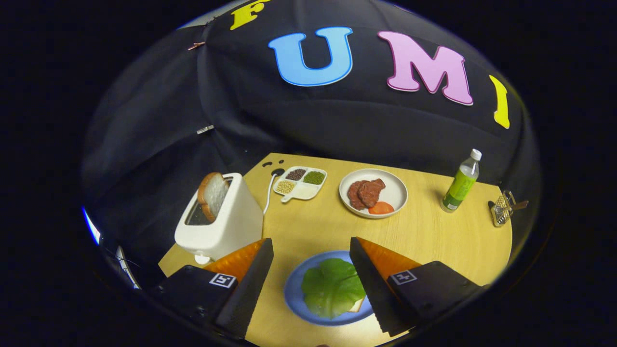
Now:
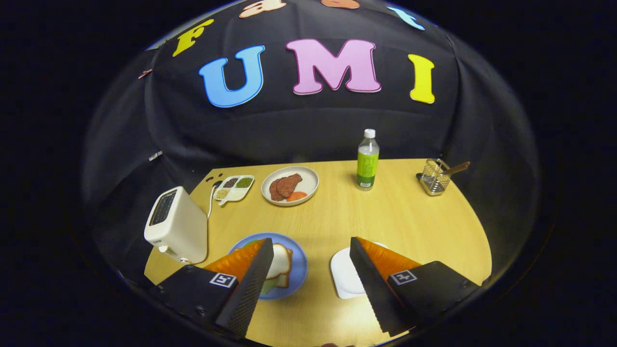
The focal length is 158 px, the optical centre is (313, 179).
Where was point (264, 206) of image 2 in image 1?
[340, 212]
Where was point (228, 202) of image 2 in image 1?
[293, 199]
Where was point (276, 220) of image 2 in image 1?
[355, 234]
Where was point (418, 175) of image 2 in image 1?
[490, 203]
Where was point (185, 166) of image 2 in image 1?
[238, 145]
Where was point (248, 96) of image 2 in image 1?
[332, 78]
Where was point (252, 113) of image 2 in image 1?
[336, 98]
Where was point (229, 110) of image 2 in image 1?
[305, 90]
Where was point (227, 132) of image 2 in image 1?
[299, 115]
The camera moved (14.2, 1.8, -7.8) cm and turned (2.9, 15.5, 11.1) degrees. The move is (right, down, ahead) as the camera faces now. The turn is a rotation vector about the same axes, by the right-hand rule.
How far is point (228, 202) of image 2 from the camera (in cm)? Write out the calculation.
Same point in image 1: (293, 199)
Lens distortion: too large to triangulate
Depth ~ 52.4 cm
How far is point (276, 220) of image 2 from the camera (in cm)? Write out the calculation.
Same point in image 1: (355, 234)
Lens distortion: too large to triangulate
Depth ~ 43.7 cm
